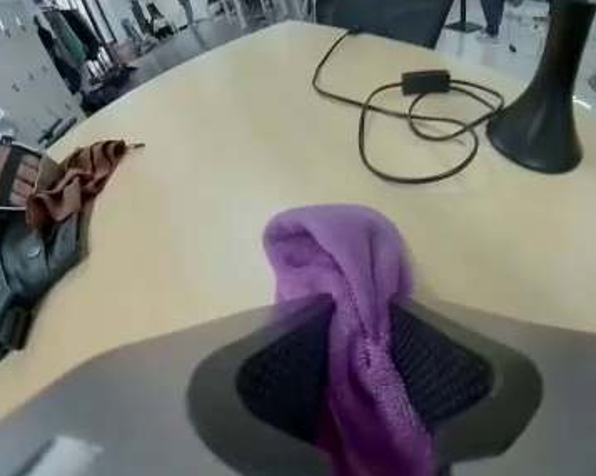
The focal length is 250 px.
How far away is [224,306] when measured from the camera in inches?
7.01

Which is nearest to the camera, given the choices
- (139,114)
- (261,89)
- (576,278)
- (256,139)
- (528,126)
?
(576,278)

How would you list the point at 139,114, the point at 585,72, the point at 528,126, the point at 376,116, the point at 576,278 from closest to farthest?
1. the point at 576,278
2. the point at 528,126
3. the point at 376,116
4. the point at 139,114
5. the point at 585,72

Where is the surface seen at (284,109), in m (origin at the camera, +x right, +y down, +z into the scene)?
(-0.022, -0.161, 0.295)

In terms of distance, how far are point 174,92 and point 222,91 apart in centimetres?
17.1

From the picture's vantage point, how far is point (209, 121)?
1.115 ft

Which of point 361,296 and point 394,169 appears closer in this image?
point 361,296

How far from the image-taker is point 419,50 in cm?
30.0

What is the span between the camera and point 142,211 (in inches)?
10.52

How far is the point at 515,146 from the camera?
148 mm

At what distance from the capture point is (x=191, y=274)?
0.659 ft

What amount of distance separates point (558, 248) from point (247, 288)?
211 mm

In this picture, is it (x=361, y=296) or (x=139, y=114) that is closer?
(x=361, y=296)

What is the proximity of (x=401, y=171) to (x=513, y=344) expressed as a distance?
163mm

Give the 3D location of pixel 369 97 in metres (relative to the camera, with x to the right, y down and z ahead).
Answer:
(0.077, -0.156, 0.244)

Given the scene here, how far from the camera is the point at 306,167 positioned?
0.22m

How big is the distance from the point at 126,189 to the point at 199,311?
0.22 meters

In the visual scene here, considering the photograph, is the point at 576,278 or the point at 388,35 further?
the point at 388,35

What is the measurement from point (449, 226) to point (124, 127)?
584mm

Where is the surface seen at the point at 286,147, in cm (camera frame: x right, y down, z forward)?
(-1.4, -9.1, 24.9)

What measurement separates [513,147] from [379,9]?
46.2cm

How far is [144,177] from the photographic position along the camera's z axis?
306mm

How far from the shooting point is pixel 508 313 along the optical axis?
0.11 metres
